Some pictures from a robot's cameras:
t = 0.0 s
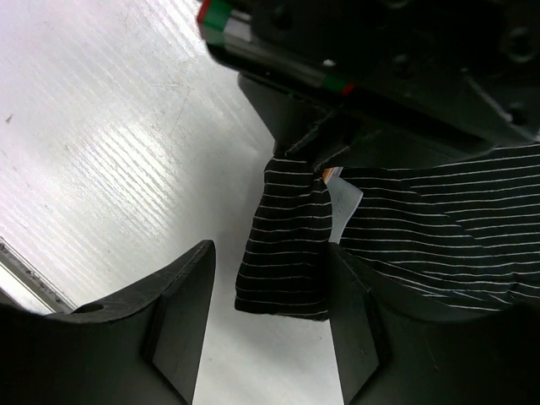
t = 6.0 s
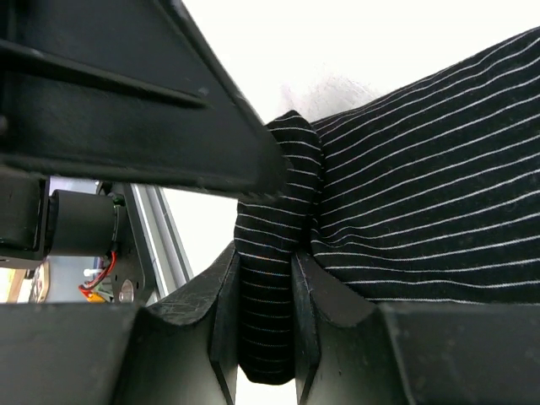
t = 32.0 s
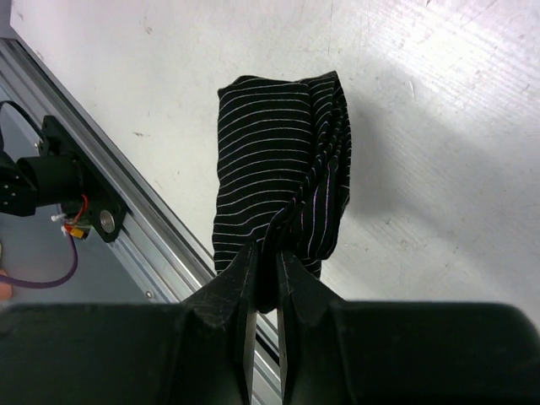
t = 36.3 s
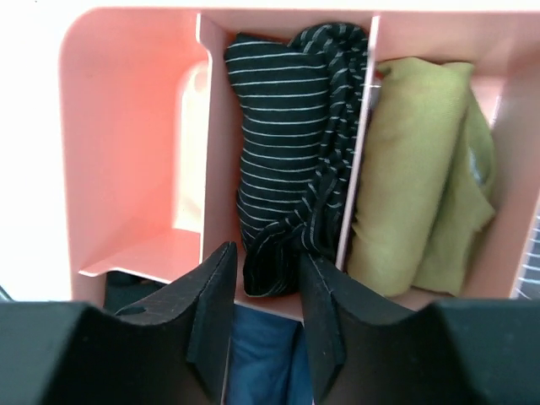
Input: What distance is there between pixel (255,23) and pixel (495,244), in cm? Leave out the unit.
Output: 12.4
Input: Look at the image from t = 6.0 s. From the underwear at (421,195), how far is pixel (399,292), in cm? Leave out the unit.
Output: 3.2
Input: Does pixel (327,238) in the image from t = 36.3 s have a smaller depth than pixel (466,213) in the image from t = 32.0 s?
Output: yes
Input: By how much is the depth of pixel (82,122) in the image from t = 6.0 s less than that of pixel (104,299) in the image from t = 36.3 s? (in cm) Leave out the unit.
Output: 9.1
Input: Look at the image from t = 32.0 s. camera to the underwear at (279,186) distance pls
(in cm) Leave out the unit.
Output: 14.2
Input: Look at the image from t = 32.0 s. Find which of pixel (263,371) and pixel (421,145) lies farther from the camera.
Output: pixel (263,371)
